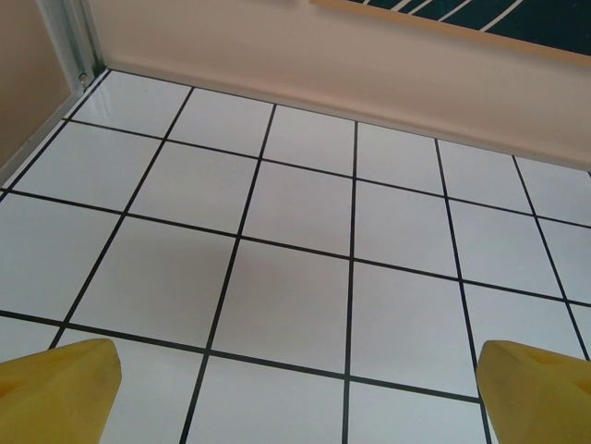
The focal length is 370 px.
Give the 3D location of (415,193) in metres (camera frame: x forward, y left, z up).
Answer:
(0.381, -0.127, 0.032)

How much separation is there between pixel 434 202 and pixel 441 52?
0.175 meters

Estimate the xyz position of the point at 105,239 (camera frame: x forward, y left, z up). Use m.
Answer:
(0.294, 0.152, -0.012)

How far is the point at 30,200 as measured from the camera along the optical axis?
30.6cm

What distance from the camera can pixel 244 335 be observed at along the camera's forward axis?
26.4 cm

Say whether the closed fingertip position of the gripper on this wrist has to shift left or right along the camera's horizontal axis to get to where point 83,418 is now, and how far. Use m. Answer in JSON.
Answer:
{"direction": "left", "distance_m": 0.048}

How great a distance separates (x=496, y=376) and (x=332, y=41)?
0.412 meters

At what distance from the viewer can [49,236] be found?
0.946 ft

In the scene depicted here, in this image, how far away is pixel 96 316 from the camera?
25.6 cm

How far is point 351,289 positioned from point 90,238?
8.48 inches

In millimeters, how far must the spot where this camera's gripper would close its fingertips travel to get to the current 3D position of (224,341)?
180

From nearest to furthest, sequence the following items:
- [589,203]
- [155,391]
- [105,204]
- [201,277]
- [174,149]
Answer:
[155,391] < [201,277] < [105,204] < [174,149] < [589,203]

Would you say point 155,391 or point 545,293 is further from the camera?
point 545,293

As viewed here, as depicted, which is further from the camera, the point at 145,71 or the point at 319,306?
the point at 145,71

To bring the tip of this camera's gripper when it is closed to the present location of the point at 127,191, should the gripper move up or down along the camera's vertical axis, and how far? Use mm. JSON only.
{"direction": "up", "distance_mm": 63}

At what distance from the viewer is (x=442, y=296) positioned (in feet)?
1.016

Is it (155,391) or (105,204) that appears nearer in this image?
(155,391)

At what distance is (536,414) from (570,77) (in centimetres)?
47.5

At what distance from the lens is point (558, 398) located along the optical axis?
6.7 centimetres

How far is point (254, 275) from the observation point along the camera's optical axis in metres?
0.295

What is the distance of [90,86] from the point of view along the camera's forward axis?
409mm

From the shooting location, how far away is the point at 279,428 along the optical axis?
0.758 feet

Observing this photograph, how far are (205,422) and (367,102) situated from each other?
400mm

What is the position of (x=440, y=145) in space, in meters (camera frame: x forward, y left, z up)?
(0.438, -0.176, 0.094)

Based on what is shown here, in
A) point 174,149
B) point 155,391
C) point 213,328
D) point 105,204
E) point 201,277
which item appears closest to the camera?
point 155,391

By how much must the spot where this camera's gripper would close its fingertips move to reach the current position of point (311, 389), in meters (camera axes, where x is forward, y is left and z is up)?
(0.154, -0.011, -0.079)

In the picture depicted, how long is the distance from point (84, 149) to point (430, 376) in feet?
1.194
